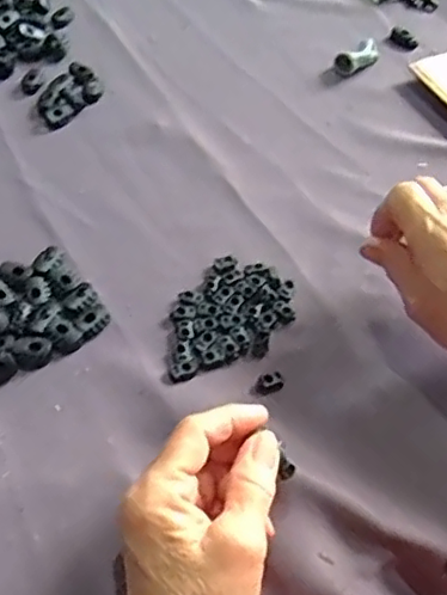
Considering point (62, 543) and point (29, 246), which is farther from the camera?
point (29, 246)

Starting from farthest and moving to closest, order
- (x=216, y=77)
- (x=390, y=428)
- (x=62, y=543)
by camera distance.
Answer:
(x=216, y=77) > (x=390, y=428) > (x=62, y=543)

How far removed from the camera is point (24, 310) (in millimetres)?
422

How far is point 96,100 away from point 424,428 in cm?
35.8

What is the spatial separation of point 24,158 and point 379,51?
0.328 metres

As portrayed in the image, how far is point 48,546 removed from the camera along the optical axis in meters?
0.342

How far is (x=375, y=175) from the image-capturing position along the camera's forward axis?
518 millimetres

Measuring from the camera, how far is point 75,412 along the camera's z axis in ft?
1.287

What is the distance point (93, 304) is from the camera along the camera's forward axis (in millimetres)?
430

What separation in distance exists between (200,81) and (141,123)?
0.245ft

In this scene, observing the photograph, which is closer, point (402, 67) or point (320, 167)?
point (320, 167)

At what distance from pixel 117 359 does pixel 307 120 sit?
266 millimetres

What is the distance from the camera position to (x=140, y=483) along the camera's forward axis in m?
0.299

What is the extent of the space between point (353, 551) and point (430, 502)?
4.8cm

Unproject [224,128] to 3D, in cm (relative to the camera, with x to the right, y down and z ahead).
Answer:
(0.0, -13.4, 54.3)

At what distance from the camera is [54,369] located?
41.0 centimetres

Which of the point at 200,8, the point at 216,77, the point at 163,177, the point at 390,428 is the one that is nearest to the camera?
the point at 390,428

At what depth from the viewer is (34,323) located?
0.419 metres

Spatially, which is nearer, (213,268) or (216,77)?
(213,268)

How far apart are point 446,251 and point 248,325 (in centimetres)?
12.6

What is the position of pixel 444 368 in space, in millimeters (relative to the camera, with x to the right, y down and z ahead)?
(127, 41, 403)

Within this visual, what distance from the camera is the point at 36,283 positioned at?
17.21 inches

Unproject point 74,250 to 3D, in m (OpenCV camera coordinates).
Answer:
(-0.099, -0.032, 0.463)
